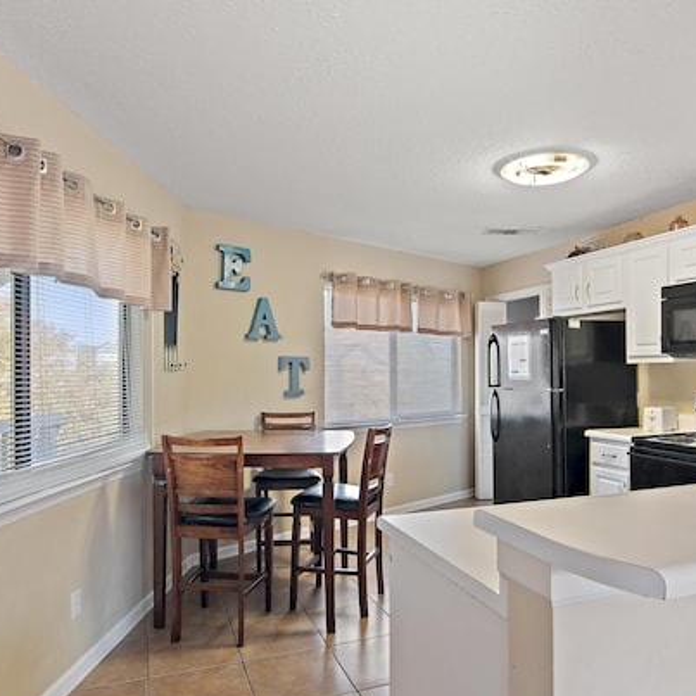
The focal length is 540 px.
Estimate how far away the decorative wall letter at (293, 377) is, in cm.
413.5
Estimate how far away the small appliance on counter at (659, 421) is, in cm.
352.9
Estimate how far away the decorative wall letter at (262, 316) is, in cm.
396.5
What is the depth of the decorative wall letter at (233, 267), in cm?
381.6
